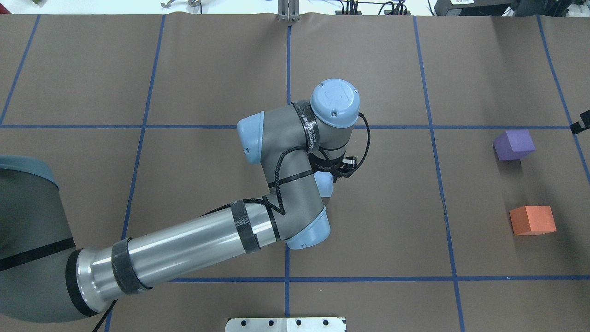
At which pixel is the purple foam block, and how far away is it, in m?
(511, 145), 0.822 m
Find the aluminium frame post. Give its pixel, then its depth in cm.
(288, 10), 99.0 cm
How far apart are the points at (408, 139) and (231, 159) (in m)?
0.488
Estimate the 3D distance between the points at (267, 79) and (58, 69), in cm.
61.7
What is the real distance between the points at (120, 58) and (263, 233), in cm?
81.4
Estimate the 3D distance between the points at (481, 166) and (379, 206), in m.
0.305
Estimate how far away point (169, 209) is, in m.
0.815
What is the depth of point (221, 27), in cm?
102.1
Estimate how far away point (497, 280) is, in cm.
76.3
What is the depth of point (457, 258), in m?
0.781
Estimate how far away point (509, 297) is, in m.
0.752
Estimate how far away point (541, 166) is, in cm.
86.4
